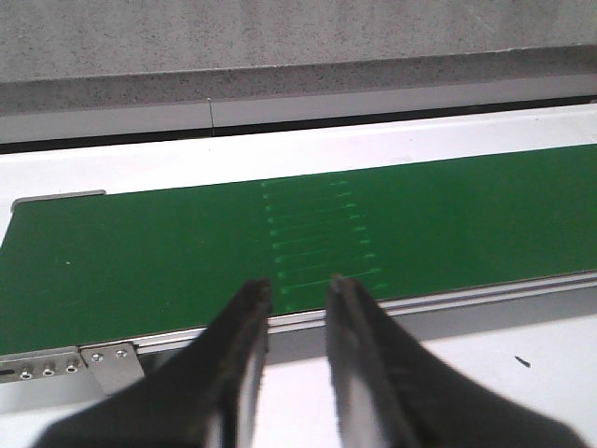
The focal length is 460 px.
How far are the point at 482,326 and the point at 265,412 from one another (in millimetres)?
201

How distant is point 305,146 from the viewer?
583 millimetres

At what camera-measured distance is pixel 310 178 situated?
0.43 metres

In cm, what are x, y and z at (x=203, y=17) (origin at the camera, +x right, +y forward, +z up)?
(-12.9, 62.3, 25.2)

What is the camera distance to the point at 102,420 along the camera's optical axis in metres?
0.06

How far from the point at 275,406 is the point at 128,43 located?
1.478 feet

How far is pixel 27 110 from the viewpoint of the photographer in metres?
0.52

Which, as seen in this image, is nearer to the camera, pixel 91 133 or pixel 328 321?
pixel 328 321

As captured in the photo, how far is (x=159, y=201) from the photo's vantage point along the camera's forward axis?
16.07 inches

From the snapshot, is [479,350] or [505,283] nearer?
[505,283]

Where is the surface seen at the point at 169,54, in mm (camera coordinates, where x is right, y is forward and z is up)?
(-154, 545, 176)

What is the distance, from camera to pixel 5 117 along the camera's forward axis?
52.9 cm

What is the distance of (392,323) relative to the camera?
3.69 inches

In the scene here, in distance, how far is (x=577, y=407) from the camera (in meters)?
0.35

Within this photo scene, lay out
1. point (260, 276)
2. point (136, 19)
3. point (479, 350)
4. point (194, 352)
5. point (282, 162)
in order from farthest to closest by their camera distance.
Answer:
1. point (136, 19)
2. point (282, 162)
3. point (479, 350)
4. point (260, 276)
5. point (194, 352)

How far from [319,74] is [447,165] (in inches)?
7.77

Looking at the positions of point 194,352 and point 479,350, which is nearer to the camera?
point 194,352

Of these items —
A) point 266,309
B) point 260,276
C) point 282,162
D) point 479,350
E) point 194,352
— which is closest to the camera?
point 194,352

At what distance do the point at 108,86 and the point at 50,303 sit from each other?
27.7cm

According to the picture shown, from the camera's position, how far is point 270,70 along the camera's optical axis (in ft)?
1.76

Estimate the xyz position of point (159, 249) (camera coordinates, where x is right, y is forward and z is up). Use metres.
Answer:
(-0.112, 0.370, -0.037)

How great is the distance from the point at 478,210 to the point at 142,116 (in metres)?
0.40

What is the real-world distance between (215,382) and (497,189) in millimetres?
410
